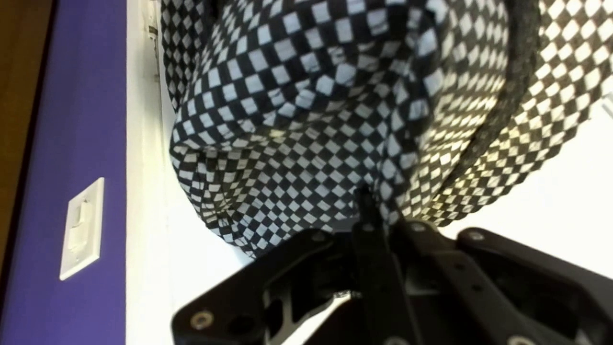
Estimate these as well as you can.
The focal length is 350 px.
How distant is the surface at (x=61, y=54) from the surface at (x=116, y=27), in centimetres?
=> roughly 21.8 cm
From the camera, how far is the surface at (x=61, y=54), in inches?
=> roughly 30.5 in
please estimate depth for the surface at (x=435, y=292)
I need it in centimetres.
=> roughly 9.6 cm
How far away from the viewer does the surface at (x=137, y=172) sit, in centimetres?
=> roughly 44.9 cm
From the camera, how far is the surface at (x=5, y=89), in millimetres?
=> roughly 693 mm
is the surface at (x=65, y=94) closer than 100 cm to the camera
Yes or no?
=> yes
